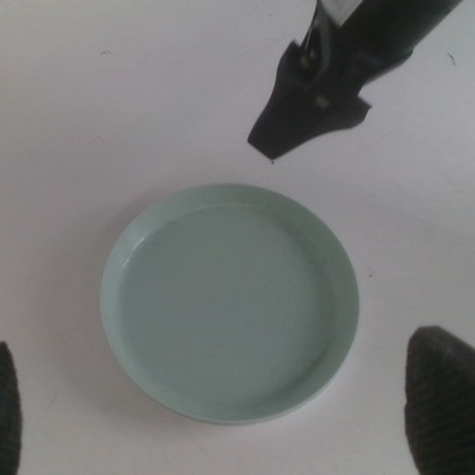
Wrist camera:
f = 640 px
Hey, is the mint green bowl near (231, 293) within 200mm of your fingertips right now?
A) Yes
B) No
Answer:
B
